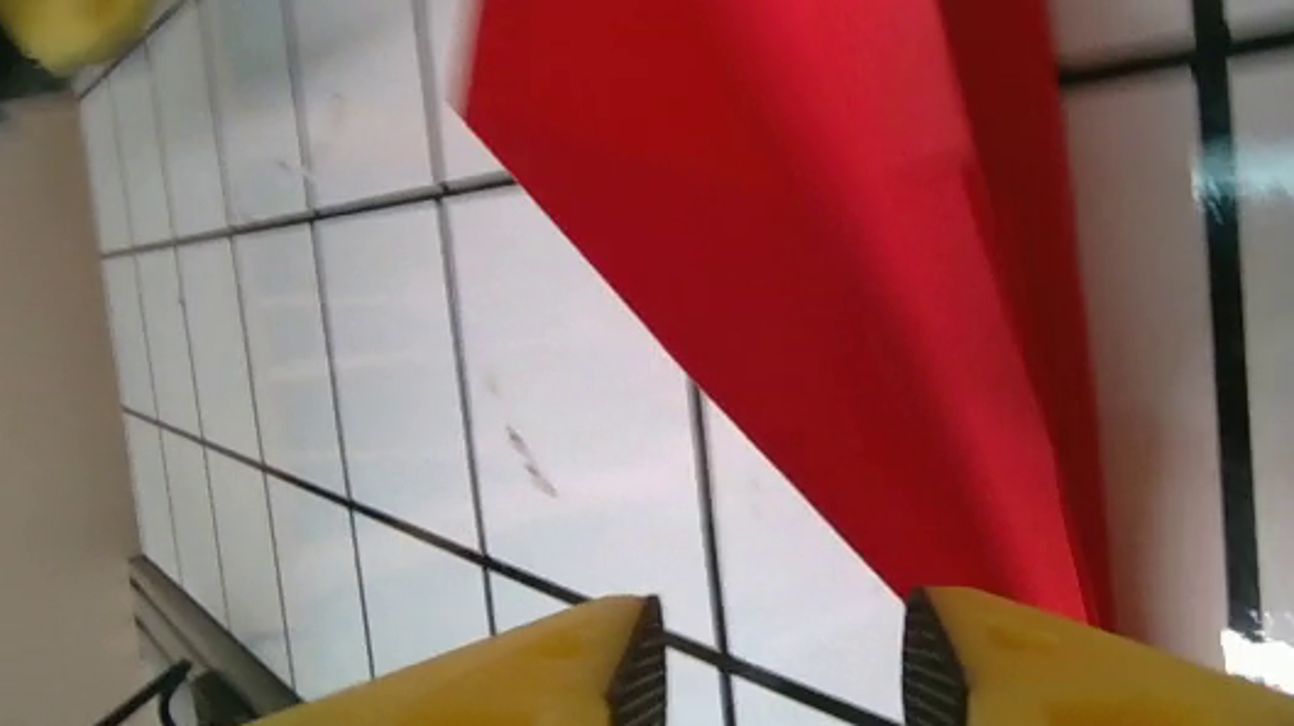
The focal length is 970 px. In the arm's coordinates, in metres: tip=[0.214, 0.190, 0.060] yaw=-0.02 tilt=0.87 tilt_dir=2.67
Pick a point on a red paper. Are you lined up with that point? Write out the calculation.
Red paper: at (720, 89)
Where the gripper would land if it went straight down: (1055, 513)
Offset right in the picture ~ -0.061 m
Offset up in the picture ~ 0.059 m
Picture right, in the arm's axes = (cos(yaw), sin(yaw)) = (cos(-0.02), sin(-0.02)) = (1.000, -0.020)
Picture up, in the arm's axes = (-sin(yaw), cos(yaw)) = (0.020, 1.000)
Move = offset right * picture right + offset up * picture up = -0.061 * (1.000, -0.020) + 0.059 * (0.020, 1.000) = (-0.060, 0.060) m
Goal = tip + move = (0.214, 0.190) + (-0.060, 0.060) = (0.154, 0.250) m
Length of the move = sqrt((-0.060)**2 + 0.060**2) = 0.085 m
Lined up (within 0.02 m)? 0.085 >= 0.02, so no
